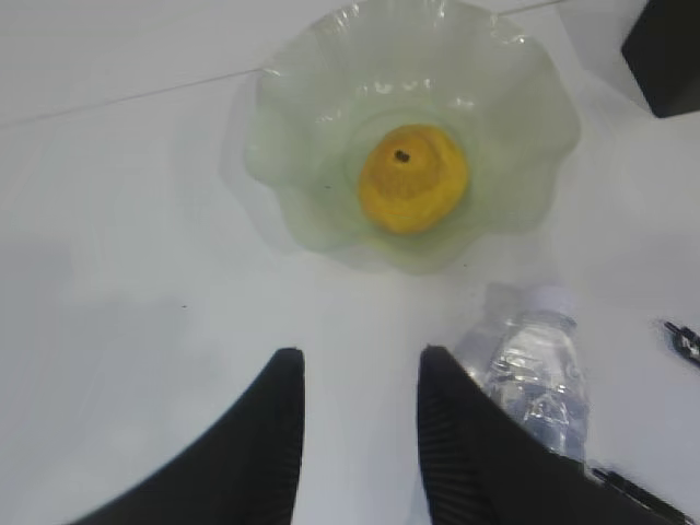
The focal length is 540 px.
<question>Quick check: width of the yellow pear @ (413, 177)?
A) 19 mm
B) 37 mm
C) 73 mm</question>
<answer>C</answer>
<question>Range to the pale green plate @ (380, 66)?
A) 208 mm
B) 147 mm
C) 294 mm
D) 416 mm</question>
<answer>D</answer>
